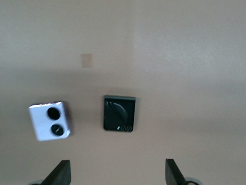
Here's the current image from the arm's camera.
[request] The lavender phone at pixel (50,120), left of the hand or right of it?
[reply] Left
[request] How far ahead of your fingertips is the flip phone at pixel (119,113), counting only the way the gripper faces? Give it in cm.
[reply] About 21.2 centimeters
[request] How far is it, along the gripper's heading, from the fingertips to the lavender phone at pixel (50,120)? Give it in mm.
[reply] About 203 millimeters
